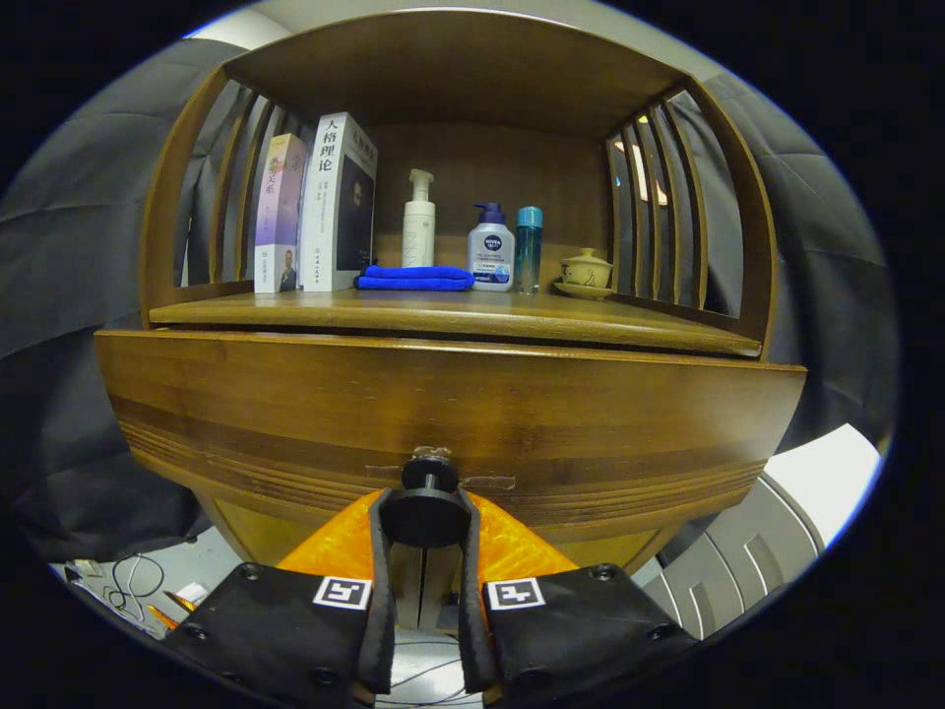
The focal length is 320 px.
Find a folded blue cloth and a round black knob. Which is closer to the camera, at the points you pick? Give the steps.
Folded blue cloth: pixel (415, 280), depth ≈ 35.6 cm
Round black knob: pixel (426, 511), depth ≈ 12.1 cm
Compare the depths: 12.1 < 35.6
Closer: round black knob
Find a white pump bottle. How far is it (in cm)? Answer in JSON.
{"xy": [418, 222], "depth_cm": 38.9}
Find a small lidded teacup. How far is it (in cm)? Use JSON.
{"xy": [585, 272], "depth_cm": 40.5}
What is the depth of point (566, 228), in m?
0.47
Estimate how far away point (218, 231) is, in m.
0.28
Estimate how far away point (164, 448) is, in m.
0.20
